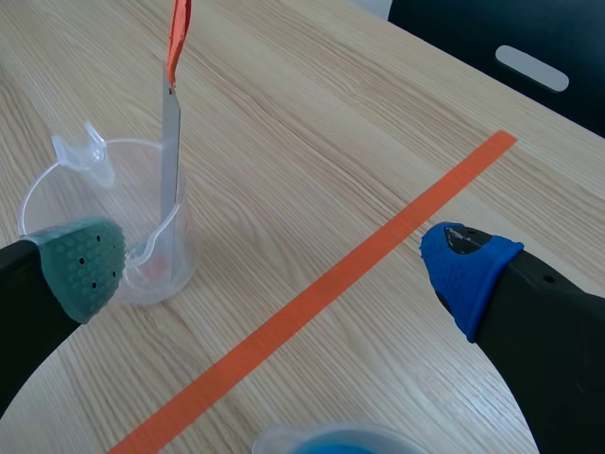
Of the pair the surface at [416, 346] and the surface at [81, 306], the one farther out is the surface at [416, 346].
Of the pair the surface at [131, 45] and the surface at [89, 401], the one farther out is the surface at [131, 45].
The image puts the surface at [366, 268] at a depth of 28 centimetres.
